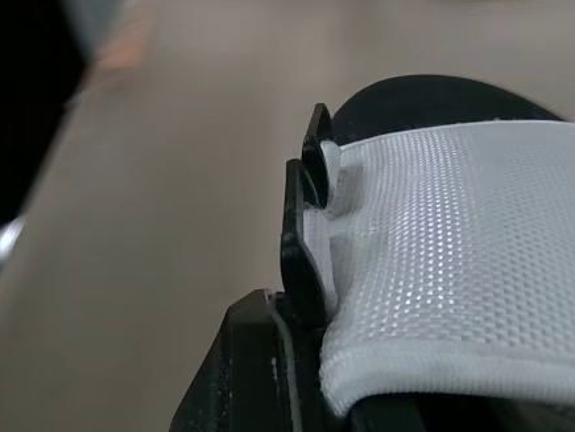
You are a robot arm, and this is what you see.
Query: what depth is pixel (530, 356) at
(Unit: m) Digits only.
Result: 0.060
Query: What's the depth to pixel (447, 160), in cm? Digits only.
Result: 9.7
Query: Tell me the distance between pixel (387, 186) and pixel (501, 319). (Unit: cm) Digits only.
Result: 3.6
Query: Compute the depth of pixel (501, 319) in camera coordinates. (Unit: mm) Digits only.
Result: 64
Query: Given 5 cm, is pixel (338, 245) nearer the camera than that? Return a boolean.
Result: False
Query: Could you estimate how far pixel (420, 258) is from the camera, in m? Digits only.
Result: 0.073
